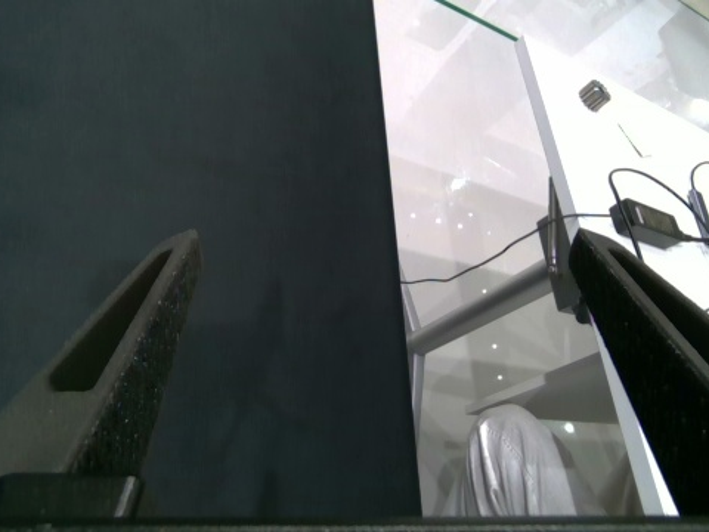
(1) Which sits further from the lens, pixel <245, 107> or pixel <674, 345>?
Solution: pixel <245, 107>
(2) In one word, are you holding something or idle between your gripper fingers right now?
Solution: Idle
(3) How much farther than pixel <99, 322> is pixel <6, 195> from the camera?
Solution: 25.1 cm
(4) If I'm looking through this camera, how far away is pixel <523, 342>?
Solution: 166.1 cm
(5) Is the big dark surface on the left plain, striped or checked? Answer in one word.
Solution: Plain
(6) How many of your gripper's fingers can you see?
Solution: I can see two gripper fingers.
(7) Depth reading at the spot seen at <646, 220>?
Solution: 71.2 cm
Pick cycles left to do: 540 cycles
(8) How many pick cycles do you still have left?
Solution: 540 cycles
